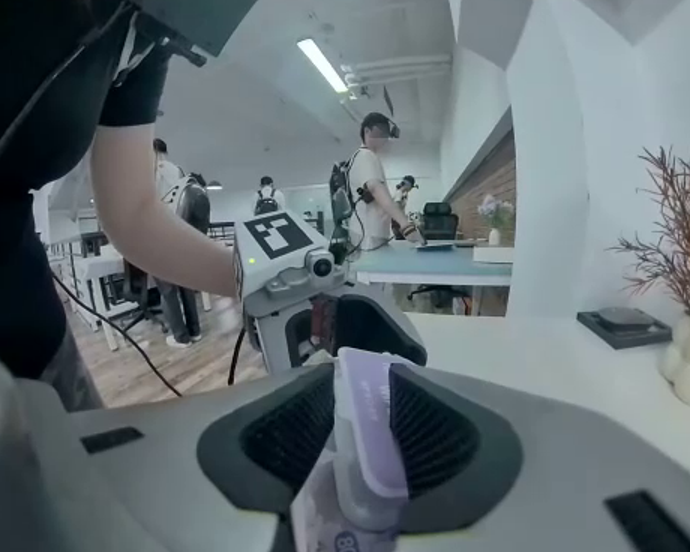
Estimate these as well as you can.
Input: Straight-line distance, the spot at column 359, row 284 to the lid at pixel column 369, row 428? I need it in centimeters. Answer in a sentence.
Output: The actual distance between the spot at column 359, row 284 and the lid at pixel column 369, row 428 is close to 14.4 centimeters.
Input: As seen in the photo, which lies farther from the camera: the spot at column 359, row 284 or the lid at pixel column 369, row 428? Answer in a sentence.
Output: Between the spot at column 359, row 284 and the lid at pixel column 369, row 428, the more distant from the lens is the spot at column 359, row 284.
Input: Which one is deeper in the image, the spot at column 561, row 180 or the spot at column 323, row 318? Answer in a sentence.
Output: Between the spot at column 561, row 180 and the spot at column 323, row 318, the one that lies farther from the camera is the spot at column 561, row 180.
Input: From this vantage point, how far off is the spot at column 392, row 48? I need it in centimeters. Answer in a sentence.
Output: The spot at column 392, row 48 has a depth from the camera of 195.9 centimeters.
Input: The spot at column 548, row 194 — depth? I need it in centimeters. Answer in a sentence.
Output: The distance from the camera to the spot at column 548, row 194 comes out to 39.5 centimeters.
